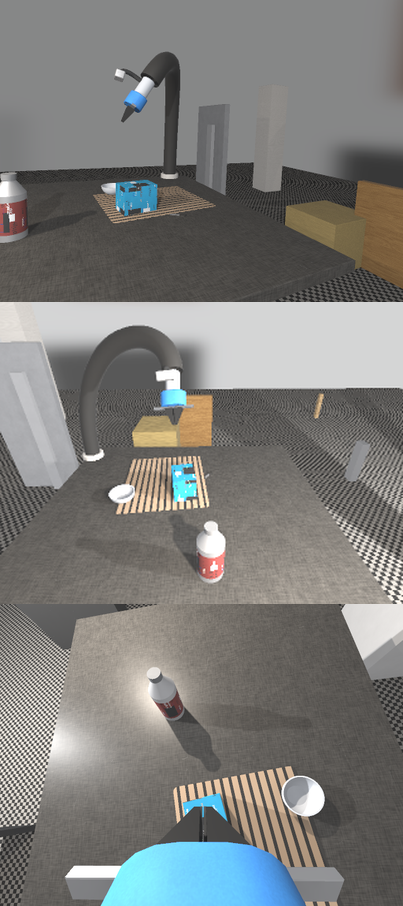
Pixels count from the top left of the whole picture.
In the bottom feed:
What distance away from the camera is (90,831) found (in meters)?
0.398

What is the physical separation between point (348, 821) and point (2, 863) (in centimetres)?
193.5

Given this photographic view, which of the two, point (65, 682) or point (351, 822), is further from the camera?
point (65, 682)

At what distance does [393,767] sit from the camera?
1.180 ft

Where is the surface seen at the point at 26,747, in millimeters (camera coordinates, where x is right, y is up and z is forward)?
(-1454, 60, 1276)

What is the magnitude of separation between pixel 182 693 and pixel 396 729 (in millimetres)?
1427

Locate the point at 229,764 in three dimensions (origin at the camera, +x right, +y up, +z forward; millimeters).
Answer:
(74, -24, 404)

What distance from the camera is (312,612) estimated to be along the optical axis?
500mm

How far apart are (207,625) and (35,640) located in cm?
219.5

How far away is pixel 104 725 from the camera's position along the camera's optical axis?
47.6 cm

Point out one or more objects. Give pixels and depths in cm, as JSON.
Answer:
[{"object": "bottle", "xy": [165, 694], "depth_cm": 34.9}, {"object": "bowl", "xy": [303, 796], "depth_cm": 36.0}]

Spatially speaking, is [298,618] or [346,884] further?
[298,618]

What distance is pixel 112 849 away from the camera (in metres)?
0.381

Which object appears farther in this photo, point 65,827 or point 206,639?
point 206,639

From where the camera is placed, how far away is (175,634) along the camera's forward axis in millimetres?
541

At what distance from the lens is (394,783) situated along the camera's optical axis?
0.351m

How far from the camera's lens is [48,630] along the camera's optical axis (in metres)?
1.352
